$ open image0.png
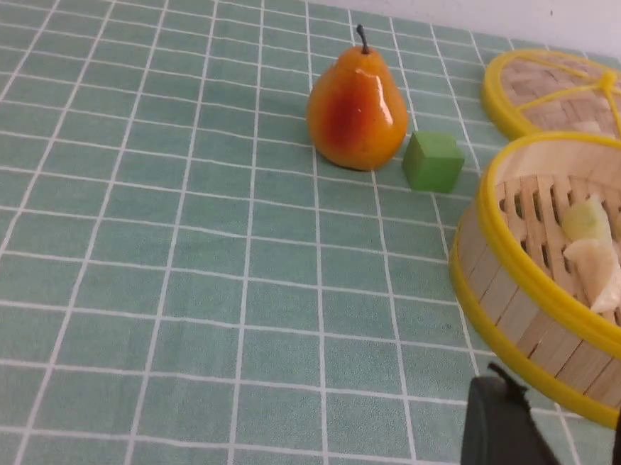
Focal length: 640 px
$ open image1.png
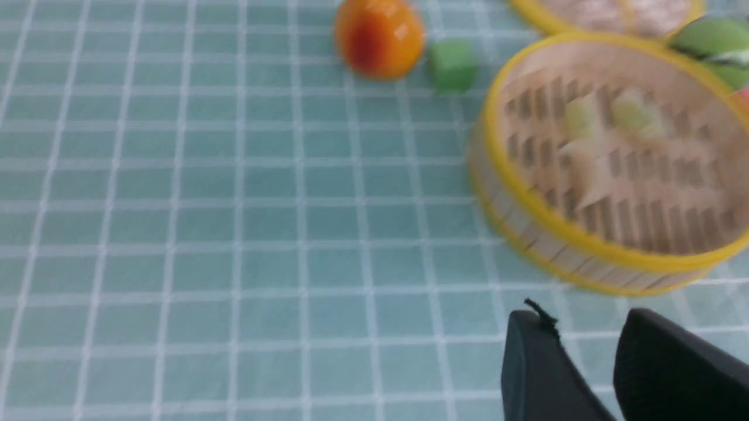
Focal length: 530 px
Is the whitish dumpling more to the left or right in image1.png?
right
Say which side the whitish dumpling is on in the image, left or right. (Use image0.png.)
right
